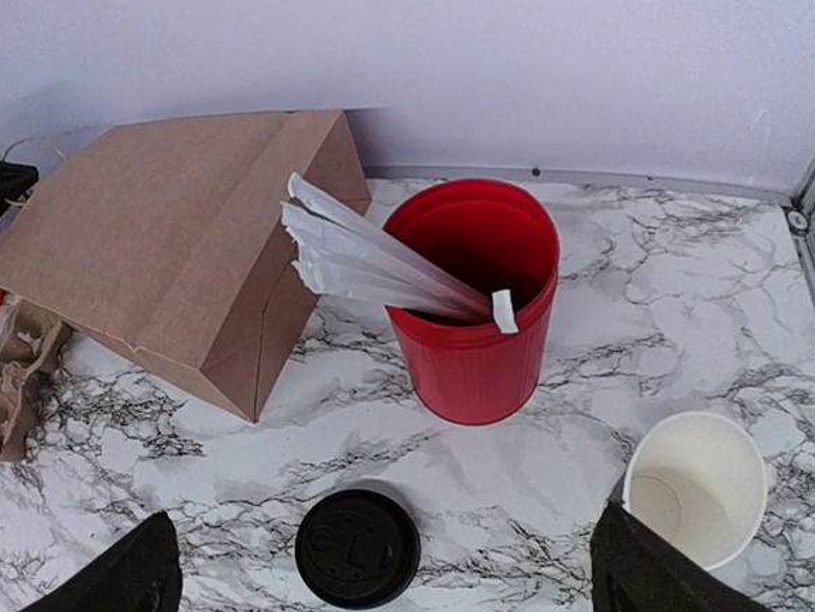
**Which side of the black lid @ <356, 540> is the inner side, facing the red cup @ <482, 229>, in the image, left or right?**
right

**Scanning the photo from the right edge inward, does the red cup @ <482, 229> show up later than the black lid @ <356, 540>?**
no

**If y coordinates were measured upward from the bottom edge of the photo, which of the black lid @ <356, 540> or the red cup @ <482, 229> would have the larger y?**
the red cup

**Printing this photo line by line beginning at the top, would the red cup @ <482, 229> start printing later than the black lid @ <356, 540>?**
no

